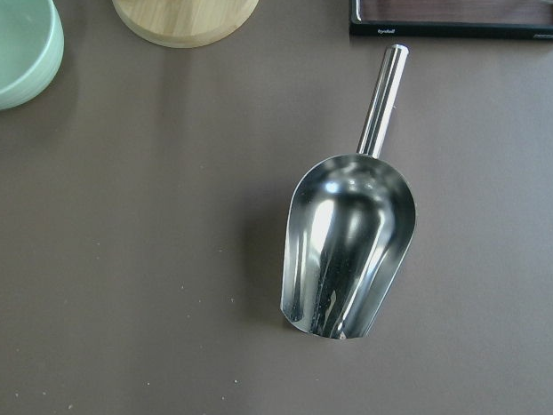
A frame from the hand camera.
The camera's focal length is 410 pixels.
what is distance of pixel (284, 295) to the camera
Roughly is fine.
~13 in
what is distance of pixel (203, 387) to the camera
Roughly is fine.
~13 in
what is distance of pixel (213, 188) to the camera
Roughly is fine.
~14 in
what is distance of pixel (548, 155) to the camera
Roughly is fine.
~14 in
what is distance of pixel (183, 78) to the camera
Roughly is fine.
~15 in
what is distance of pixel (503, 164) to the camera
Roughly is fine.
~14 in
